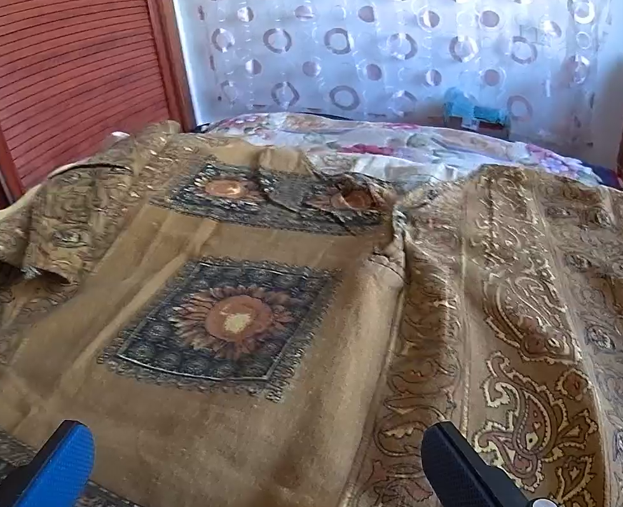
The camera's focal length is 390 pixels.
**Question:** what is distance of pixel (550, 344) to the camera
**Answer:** Approximately 18.3 centimetres.

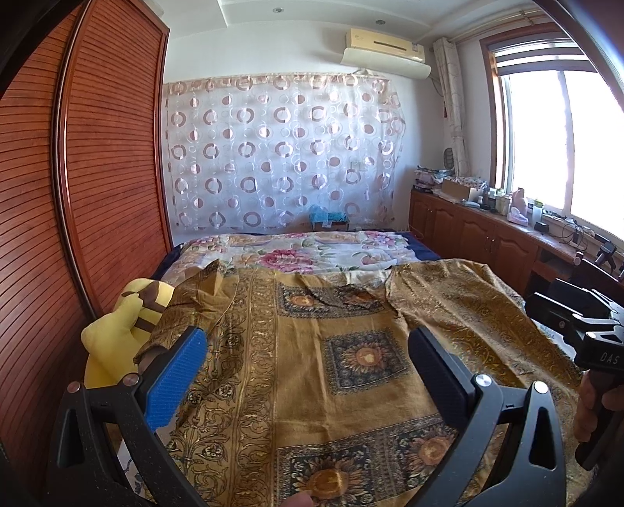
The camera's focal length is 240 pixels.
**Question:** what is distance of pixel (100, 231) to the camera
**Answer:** Approximately 58.7 centimetres.

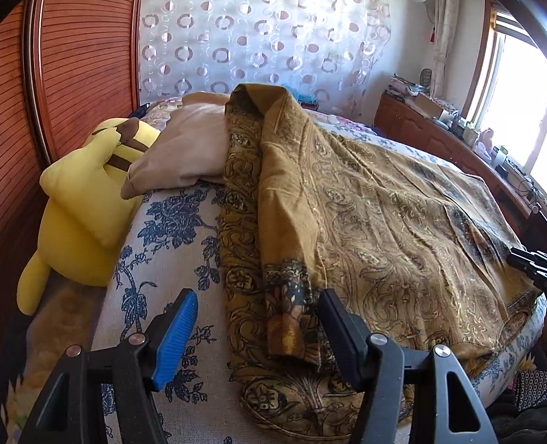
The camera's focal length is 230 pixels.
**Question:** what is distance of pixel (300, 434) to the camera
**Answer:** Approximately 7.4 centimetres.

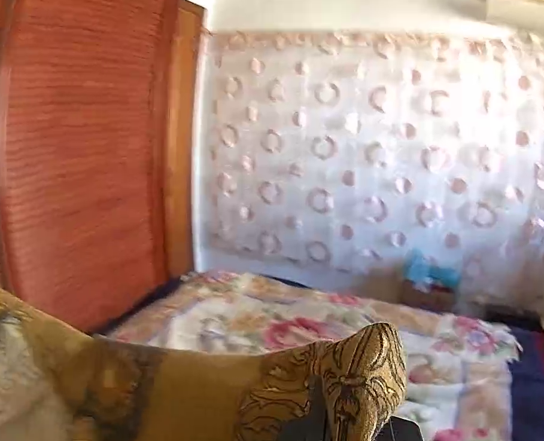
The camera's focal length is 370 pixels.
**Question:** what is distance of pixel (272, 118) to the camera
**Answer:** Approximately 216.0 centimetres.

